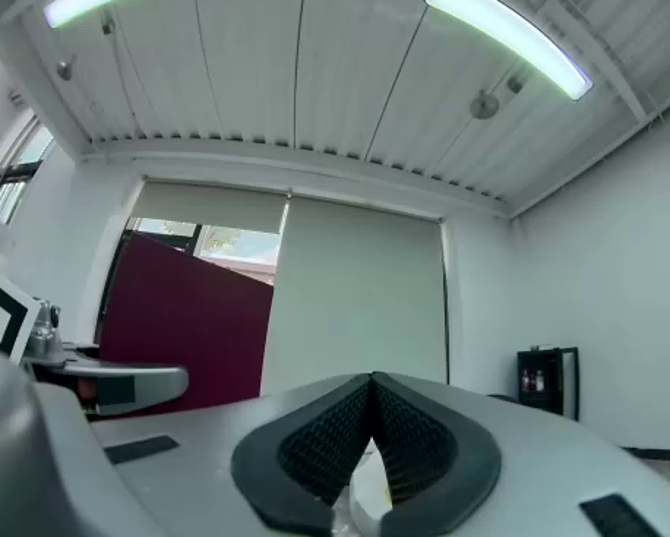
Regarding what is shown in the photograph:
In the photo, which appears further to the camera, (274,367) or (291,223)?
(291,223)

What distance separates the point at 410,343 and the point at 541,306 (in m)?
1.592

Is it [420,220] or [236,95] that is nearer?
[236,95]

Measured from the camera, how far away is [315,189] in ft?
7.124

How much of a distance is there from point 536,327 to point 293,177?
311.5cm

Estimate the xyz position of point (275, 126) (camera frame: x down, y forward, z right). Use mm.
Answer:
(-1317, 1869, -591)

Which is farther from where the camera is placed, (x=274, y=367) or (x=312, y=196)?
(x=312, y=196)

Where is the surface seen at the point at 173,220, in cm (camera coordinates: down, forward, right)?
(-48.1, 205.6, -167.6)

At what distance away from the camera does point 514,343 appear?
184.9cm

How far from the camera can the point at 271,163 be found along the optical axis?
208.8 centimetres

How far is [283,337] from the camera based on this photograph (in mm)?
1869

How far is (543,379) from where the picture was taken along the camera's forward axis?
4.299 ft

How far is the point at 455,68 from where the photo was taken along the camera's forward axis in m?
1.083

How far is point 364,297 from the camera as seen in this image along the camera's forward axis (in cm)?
205.6

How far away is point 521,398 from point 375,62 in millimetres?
3010

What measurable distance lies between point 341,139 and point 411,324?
1.919 meters

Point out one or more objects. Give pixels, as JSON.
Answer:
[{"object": "book", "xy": [185, 325]}]

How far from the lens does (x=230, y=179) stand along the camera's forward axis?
82.91 inches
